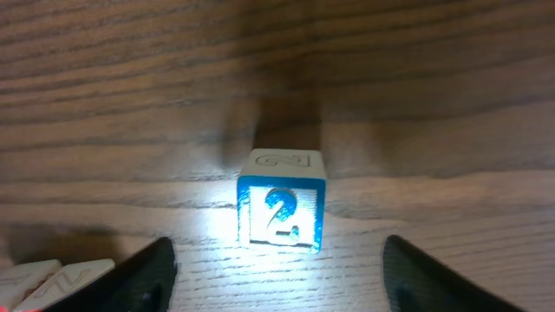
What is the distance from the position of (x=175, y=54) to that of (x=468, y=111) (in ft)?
0.389

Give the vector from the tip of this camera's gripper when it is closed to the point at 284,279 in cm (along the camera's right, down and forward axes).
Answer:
(0.5, 2.8, 4.7)

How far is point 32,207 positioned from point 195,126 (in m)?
0.098

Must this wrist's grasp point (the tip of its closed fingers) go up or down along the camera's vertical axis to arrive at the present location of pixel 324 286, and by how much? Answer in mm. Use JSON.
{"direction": "down", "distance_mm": 31}

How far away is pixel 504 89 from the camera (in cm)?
10.7

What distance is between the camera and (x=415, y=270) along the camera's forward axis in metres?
0.071

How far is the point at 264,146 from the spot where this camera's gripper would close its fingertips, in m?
0.047

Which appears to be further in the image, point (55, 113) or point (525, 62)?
point (55, 113)

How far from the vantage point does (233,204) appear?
0.430 feet

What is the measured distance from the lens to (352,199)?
4.94 inches

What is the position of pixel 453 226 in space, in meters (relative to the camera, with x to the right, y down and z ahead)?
(0.081, 0.032, 0.126)

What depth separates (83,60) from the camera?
0.116 meters

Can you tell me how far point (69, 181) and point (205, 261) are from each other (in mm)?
76

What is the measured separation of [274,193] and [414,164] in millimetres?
65

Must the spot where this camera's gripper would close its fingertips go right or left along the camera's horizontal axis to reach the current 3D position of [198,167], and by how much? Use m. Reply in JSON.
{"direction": "left", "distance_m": 0.034}

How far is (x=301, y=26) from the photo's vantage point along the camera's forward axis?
0.106 m

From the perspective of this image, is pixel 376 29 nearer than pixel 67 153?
Yes

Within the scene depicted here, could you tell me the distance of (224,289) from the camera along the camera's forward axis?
147 millimetres

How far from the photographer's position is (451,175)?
4.66 inches

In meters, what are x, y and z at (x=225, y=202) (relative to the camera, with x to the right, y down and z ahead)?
(-0.023, 0.022, 0.131)

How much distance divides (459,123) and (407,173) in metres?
0.028

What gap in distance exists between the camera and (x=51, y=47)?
116mm

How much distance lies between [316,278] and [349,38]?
111 millimetres

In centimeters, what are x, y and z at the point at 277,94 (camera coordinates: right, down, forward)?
(0.1, -2.4, 11.4)
